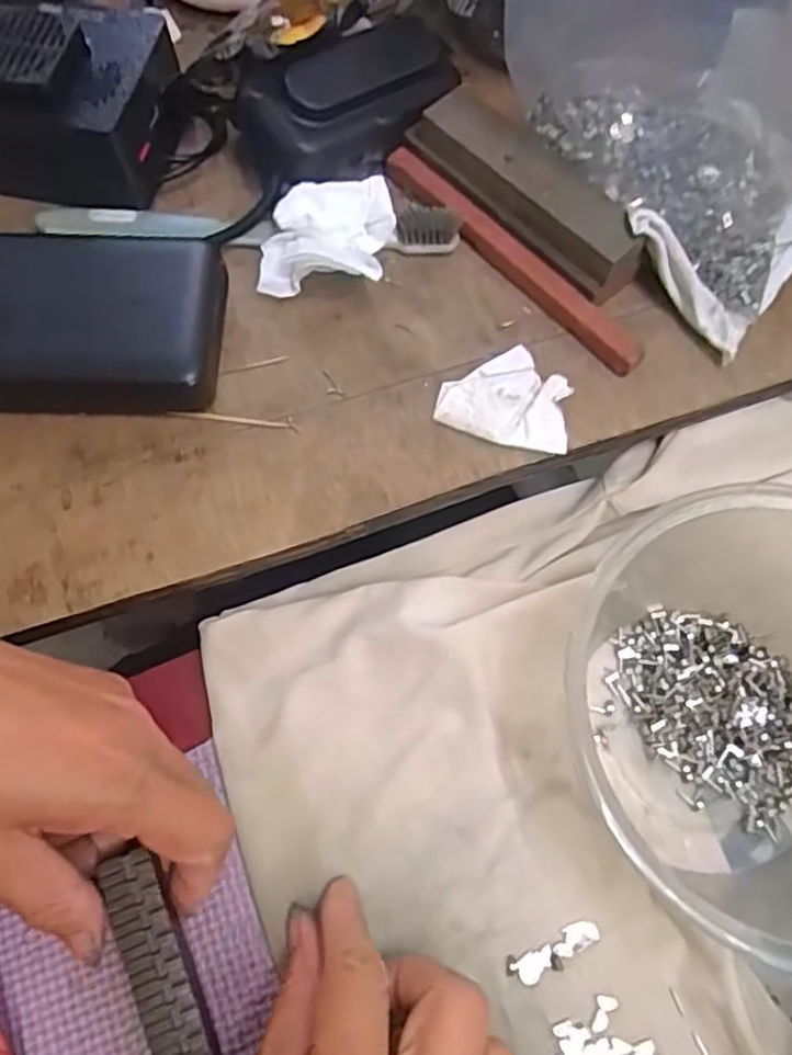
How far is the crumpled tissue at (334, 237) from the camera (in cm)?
31.6
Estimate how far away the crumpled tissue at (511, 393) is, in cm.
30.3
